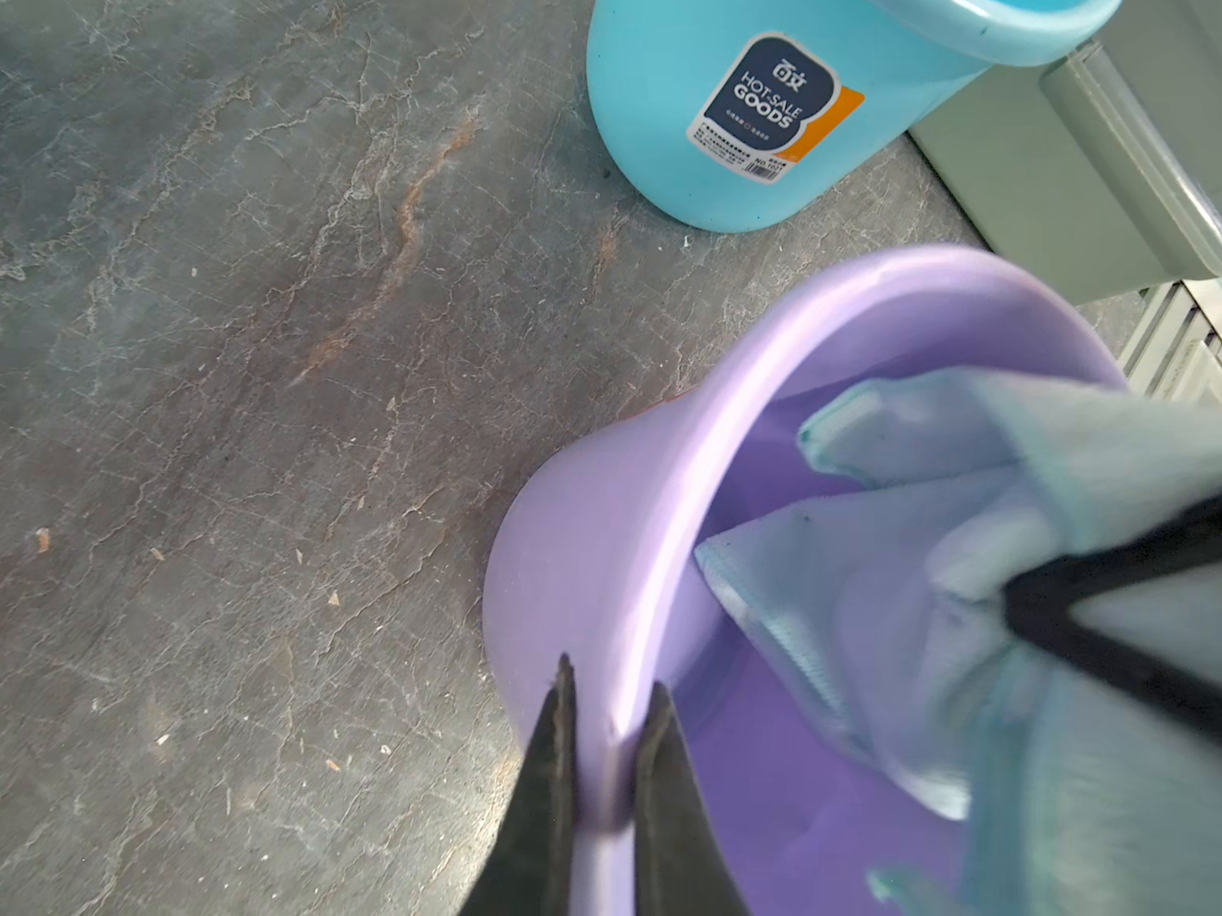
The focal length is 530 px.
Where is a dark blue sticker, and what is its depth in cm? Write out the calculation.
Location: (778, 91)
Edges: (740, 141), (804, 53)
Size in the image = √((804 − 740)² + (141 − 53)²) = 109 px
Physical size ≈ 4.4 cm
Distance = focal length × physical size ÷ size in the image = 530 × 4.4 ÷ 109 = 21.4 cm
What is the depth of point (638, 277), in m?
0.32
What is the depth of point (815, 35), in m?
0.19
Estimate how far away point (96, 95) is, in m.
0.25
